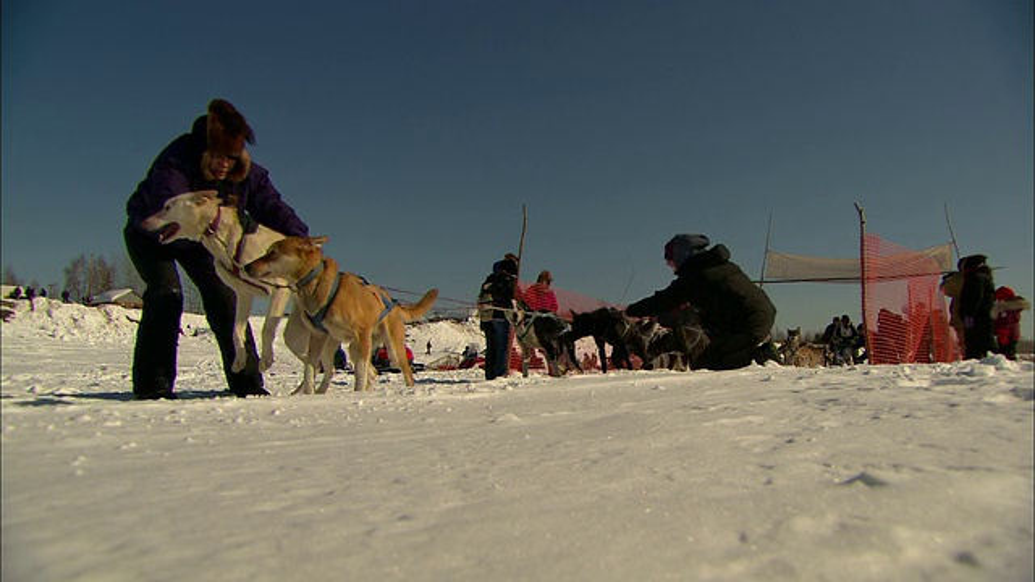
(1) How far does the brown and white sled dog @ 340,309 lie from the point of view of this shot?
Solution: around 398.9 cm
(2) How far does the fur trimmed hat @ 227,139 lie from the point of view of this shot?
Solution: around 314.1 cm
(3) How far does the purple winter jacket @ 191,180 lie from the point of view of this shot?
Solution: around 332.6 cm
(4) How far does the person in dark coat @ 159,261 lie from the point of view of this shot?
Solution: around 327.6 cm
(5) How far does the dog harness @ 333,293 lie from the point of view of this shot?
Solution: around 397.1 cm
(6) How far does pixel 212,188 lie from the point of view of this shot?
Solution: around 347.7 cm
